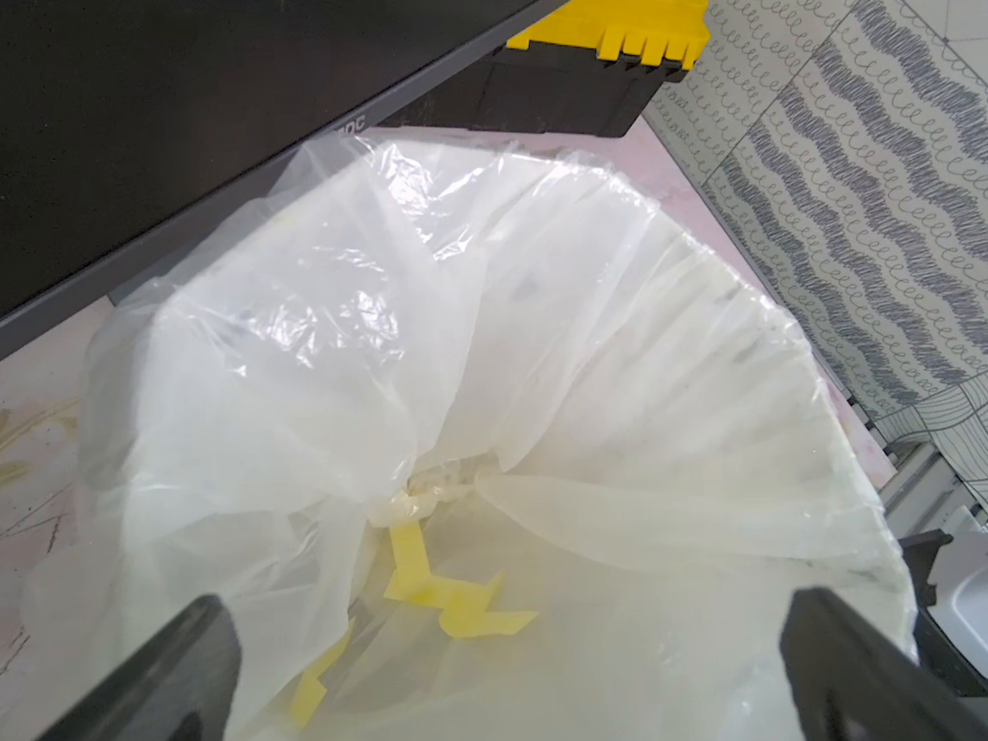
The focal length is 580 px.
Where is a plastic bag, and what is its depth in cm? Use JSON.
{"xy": [456, 318], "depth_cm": 21.4}
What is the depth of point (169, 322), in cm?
13.8
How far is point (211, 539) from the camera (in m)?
0.134
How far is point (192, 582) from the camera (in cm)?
12.7
